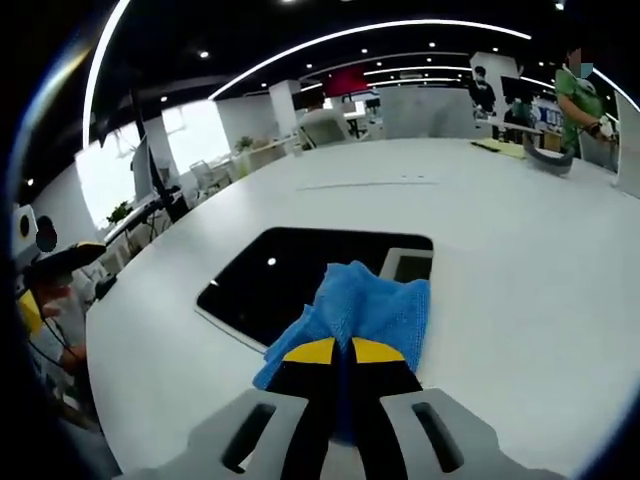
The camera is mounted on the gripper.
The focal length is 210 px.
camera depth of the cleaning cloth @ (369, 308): 12.6cm.
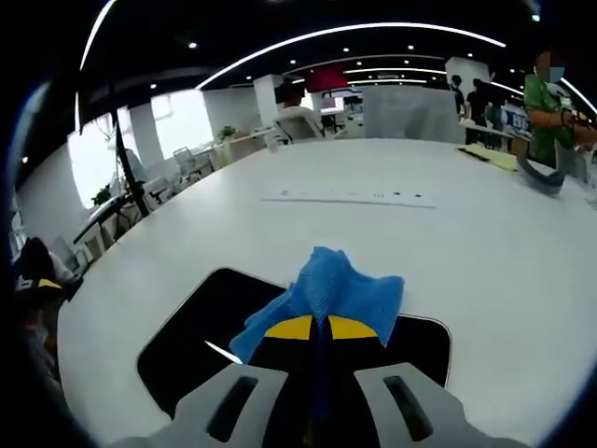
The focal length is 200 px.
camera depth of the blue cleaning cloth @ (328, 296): 11.9cm.
